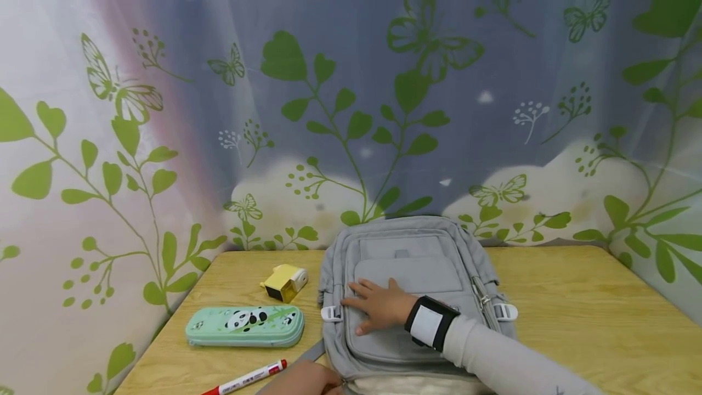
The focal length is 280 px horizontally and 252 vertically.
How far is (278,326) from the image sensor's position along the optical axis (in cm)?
50.3

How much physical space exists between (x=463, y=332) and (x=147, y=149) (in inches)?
26.70

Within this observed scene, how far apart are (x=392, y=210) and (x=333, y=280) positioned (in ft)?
0.796

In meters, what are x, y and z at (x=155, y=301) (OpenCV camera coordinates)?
(-0.394, 0.233, 0.556)

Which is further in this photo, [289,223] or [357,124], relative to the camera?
[289,223]

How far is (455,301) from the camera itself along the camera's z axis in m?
0.499

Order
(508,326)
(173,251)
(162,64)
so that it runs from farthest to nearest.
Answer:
(173,251)
(162,64)
(508,326)

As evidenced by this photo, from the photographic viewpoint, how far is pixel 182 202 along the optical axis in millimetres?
657

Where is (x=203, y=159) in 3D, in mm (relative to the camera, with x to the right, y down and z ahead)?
(-335, -97, 626)

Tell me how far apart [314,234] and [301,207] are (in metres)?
0.100

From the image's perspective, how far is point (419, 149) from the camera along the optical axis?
577 mm

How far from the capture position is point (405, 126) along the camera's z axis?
55.4 centimetres

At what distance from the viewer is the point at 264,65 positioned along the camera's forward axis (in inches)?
18.67

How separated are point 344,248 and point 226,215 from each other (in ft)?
1.089

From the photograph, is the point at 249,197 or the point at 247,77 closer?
the point at 247,77

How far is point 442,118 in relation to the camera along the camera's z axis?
53.2 cm

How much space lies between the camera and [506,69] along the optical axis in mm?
470

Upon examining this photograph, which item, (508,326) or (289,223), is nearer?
(508,326)

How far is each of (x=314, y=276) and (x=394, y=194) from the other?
0.951 feet

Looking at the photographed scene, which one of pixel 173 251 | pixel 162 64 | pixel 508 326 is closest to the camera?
pixel 508 326

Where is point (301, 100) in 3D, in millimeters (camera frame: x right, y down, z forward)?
(-92, -199, 509)

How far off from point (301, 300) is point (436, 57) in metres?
0.592

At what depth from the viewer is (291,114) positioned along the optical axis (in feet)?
1.717
